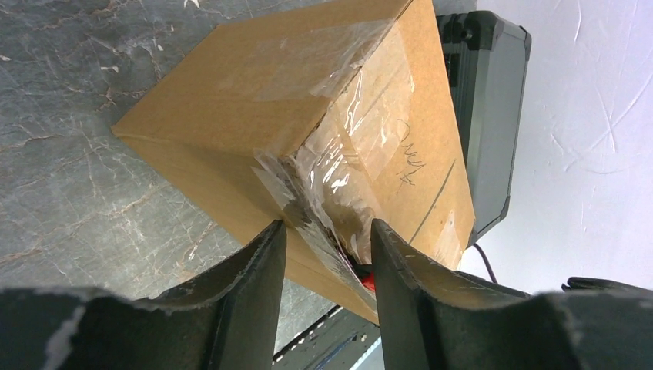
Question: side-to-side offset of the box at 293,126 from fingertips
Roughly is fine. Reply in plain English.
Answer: Seen from the wrist camera, the box at 293,126 is offset from the fingertips by 1 cm left.

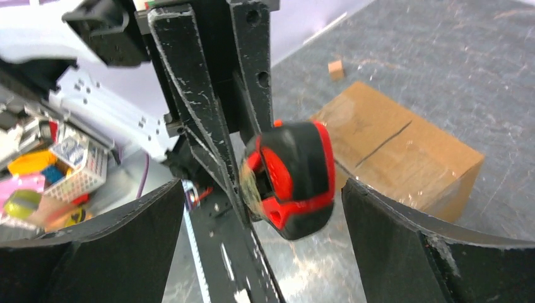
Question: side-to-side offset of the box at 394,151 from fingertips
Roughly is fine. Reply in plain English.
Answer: Seen from the wrist camera, the box at 394,151 is offset from the fingertips by 15 cm right.

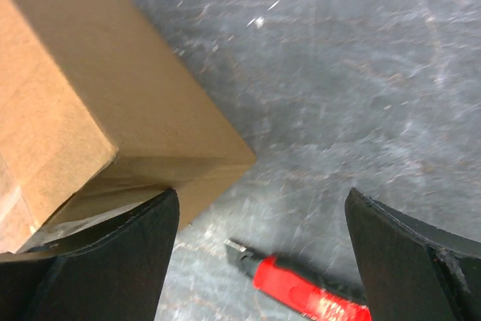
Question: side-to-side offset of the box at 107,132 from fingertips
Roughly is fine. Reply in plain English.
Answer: Seen from the wrist camera, the box is offset from the fingertips by 5 cm left.

